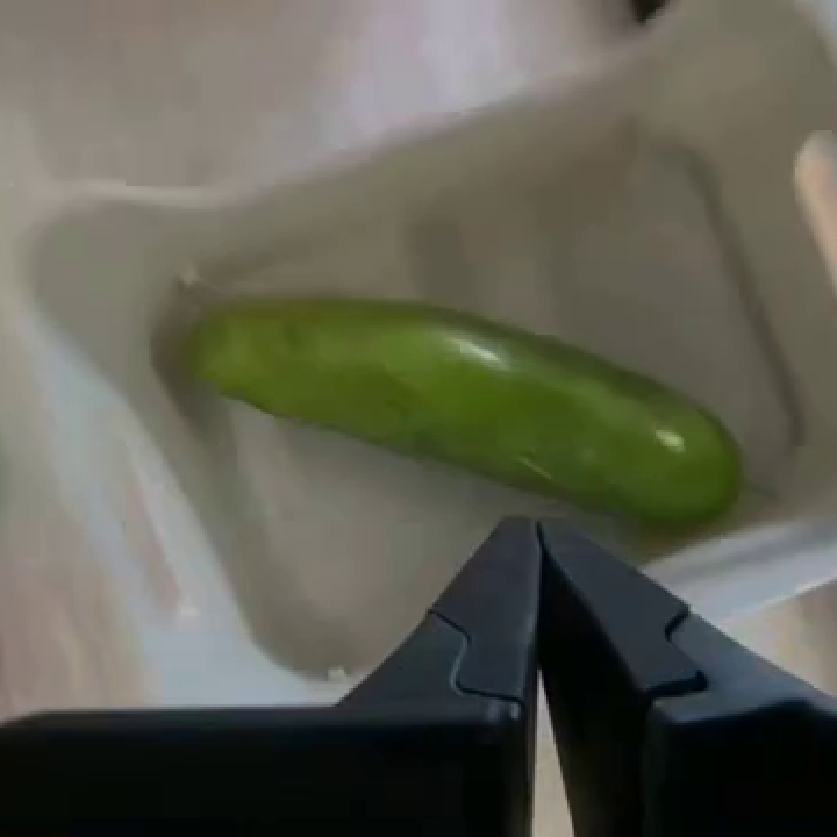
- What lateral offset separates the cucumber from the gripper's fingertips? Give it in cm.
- Left 1.3 centimeters.
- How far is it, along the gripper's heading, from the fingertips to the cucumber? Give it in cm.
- ~9.2 centimeters.
